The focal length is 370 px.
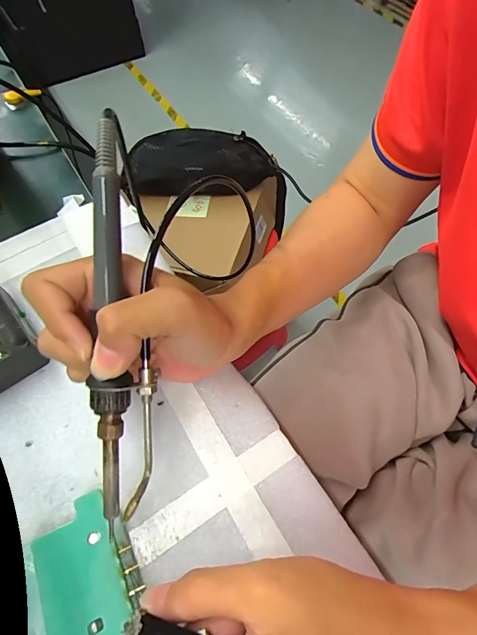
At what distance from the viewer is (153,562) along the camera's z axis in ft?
0.657

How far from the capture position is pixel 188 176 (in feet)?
2.168

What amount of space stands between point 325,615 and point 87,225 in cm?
30.5

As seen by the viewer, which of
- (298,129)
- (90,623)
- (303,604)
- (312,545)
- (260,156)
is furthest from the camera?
(298,129)

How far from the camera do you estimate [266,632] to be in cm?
14.1

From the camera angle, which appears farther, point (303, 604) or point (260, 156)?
point (260, 156)

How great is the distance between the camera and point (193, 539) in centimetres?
20.7

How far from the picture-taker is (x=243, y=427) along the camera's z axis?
23.8 cm

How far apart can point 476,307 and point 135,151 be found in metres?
0.567

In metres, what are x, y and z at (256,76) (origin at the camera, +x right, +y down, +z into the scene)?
(0.091, -1.200, 1.820)

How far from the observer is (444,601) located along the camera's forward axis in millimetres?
152

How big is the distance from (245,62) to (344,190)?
1863 millimetres

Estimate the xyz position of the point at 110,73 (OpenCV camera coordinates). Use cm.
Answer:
(-57.8, -110.6, 165.4)

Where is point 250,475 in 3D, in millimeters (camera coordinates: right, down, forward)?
(7, 96, 223)

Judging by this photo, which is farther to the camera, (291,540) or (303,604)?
(291,540)

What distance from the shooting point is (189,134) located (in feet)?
2.174

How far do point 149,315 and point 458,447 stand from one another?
1.070ft

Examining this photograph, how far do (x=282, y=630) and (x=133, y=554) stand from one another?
0.095 m

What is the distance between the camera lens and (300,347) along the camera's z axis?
0.397 m

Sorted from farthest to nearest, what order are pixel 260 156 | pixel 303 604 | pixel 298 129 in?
pixel 298 129, pixel 260 156, pixel 303 604

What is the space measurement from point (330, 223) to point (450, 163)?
3.90 inches

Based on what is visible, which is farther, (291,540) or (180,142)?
(180,142)

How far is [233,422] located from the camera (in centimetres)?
23.9
